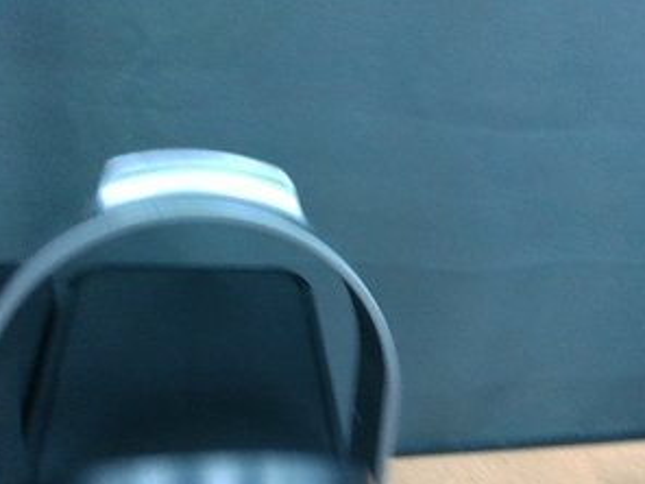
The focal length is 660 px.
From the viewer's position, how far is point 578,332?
649 mm

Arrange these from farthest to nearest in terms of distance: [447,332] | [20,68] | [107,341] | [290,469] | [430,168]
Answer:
[447,332]
[430,168]
[20,68]
[107,341]
[290,469]

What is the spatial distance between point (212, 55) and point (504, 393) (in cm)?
43.2

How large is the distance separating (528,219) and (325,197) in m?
0.183

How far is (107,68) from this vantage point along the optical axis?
42.5 centimetres

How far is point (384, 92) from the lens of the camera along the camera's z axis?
49.2 centimetres

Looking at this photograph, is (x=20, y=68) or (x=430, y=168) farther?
(x=430, y=168)

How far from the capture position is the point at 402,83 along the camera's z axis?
19.36 inches

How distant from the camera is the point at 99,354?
290mm

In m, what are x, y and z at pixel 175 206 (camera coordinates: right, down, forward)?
(-0.038, -0.009, 0.176)

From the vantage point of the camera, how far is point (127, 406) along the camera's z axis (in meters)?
0.269

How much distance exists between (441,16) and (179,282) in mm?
274

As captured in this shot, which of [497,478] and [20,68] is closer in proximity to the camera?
[20,68]

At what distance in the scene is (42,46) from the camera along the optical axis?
1.366 feet

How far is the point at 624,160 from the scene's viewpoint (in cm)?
56.9

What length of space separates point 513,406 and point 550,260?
0.166 m

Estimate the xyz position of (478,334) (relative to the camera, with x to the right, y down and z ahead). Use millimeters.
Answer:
(145, 86, 617)

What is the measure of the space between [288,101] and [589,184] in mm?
277

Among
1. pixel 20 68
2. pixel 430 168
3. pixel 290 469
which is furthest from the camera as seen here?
pixel 430 168

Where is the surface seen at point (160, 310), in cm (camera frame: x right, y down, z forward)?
(-7.6, 3.2, 31.7)

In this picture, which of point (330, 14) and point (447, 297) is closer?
point (330, 14)

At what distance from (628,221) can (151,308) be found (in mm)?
461

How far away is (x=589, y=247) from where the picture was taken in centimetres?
60.5
